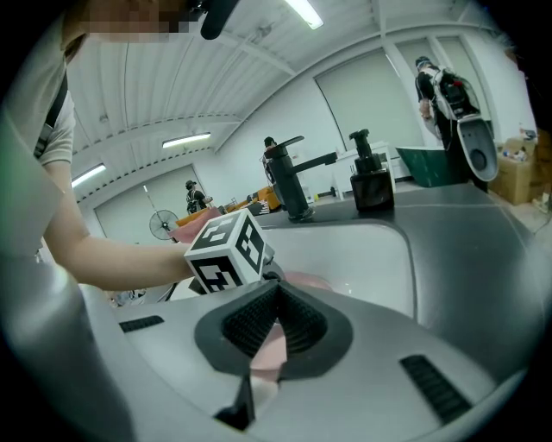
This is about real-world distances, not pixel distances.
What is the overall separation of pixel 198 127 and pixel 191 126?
621 mm

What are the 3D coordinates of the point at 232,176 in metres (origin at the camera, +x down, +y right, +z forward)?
(-1.521, -1.577, 4.410)

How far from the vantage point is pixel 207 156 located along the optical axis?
409.1 cm

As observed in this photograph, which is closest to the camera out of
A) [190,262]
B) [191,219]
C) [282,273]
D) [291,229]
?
[190,262]

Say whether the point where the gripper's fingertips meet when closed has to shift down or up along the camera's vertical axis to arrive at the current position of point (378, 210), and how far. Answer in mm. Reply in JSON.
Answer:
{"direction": "up", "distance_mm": 68}

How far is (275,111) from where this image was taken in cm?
257.5

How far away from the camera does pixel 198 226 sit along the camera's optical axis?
48.16 inches

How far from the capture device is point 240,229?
130mm

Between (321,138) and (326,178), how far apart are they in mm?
854

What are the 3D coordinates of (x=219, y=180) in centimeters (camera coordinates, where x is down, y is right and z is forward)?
(-140.4, -209.7, 447.0)

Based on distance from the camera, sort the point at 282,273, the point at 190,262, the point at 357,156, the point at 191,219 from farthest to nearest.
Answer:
the point at 357,156 > the point at 191,219 > the point at 282,273 > the point at 190,262

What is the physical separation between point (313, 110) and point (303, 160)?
1.083 m

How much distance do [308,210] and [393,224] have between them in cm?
18.7

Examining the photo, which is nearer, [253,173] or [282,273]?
[282,273]

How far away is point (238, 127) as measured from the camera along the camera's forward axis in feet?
10.819

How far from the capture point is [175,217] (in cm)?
295.1

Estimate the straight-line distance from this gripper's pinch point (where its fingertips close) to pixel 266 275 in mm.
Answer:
108

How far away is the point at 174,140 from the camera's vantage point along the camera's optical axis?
6.640 ft

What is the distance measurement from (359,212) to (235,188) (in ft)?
15.928

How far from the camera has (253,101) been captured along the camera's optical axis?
2512 millimetres

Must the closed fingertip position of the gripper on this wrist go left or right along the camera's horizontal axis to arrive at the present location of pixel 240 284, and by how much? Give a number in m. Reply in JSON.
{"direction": "left", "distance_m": 0.029}

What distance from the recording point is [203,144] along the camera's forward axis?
361.6cm

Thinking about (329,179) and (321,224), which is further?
(329,179)

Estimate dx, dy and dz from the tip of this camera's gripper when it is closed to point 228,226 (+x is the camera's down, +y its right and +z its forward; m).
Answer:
(-0.045, -0.044, 0.029)

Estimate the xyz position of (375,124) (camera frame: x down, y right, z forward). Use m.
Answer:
(-1.730, 1.818, 1.729)

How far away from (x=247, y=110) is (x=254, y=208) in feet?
8.637
